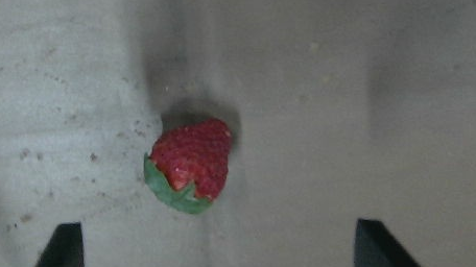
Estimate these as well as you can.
fingertips—the strawberry seen at (186, 162) distance in millimetres? Format: JSON

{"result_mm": 27}

